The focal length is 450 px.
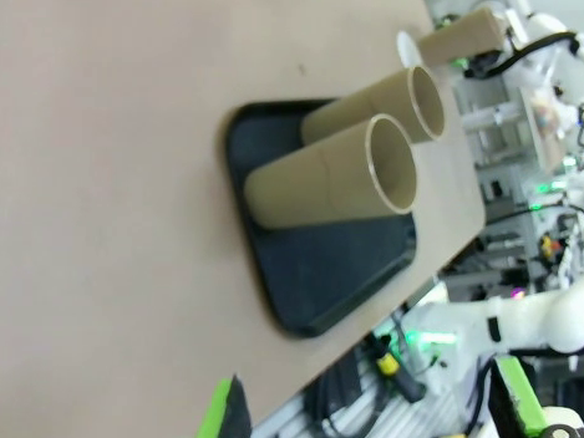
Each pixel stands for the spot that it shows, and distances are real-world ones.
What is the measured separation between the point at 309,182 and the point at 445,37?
2.016ft

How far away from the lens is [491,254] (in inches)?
94.38

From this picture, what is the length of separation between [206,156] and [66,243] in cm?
16.4

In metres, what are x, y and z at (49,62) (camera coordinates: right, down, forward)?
(-0.199, -0.124, 0.316)

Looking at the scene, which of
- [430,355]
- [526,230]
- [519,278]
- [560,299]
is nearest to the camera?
[560,299]

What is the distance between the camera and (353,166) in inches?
13.88

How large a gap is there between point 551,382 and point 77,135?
11.030 feet

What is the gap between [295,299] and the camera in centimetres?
48.2

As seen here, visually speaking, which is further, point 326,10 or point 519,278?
point 519,278

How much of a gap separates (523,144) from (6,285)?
2.88 m

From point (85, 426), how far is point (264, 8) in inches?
19.46

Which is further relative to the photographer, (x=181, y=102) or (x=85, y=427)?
(x=181, y=102)

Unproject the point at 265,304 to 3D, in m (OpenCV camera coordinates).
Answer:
(-0.027, 0.086, 0.452)

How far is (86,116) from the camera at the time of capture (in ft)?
1.11

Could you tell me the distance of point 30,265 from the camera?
0.29 meters

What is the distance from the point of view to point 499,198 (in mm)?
2321

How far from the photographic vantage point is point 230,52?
1.554 feet

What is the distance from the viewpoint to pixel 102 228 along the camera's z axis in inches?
13.28

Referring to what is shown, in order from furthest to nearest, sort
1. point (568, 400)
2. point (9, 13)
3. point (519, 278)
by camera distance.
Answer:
point (568, 400) > point (519, 278) > point (9, 13)

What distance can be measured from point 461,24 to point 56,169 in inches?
30.28

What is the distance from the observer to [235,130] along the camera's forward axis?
0.46 metres

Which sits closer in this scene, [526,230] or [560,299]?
[560,299]

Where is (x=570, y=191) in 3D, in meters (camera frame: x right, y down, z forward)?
(1.325, -0.132, 1.874)
